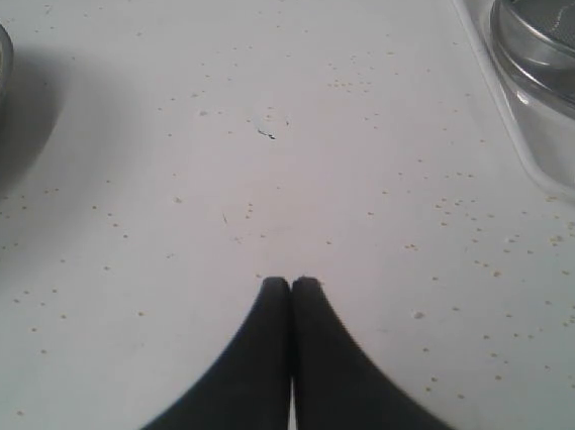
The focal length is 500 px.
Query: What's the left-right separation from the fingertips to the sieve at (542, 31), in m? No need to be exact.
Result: 0.15 metres to the right
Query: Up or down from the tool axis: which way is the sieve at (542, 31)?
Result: up
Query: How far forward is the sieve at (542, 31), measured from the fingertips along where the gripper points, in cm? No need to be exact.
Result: 20 centimetres
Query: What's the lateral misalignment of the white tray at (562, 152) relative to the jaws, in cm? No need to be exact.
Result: 16 centimetres to the right
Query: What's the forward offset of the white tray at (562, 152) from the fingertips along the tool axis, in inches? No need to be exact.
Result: 7 inches
